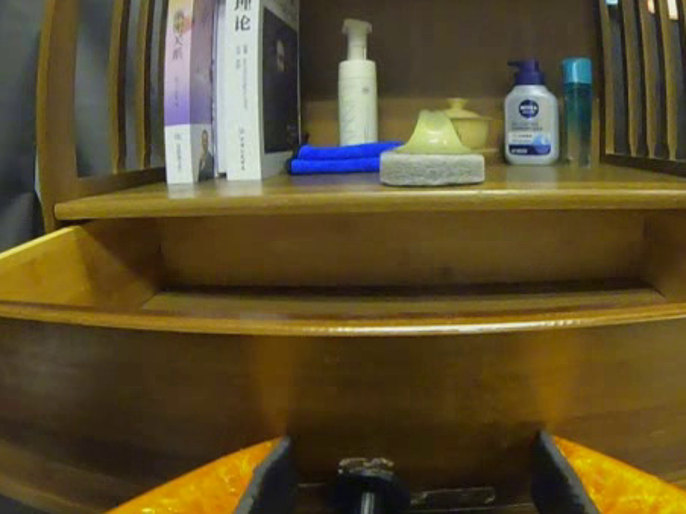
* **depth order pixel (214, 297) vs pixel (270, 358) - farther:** pixel (214, 297)
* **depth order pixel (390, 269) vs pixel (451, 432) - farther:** pixel (390, 269)
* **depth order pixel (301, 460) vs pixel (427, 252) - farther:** pixel (427, 252)
